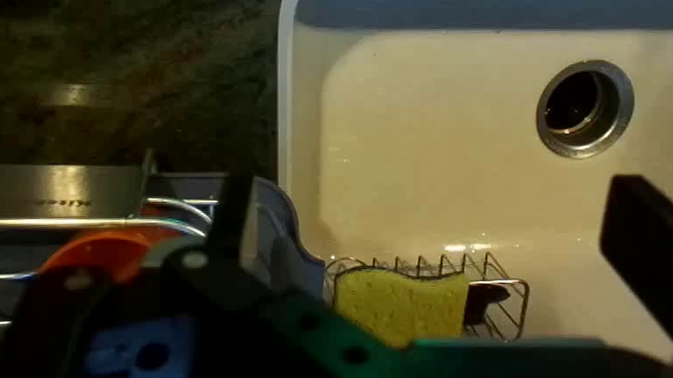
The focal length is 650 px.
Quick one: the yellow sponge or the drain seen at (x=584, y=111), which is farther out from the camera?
drain
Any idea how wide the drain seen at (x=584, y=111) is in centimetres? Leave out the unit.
10.5
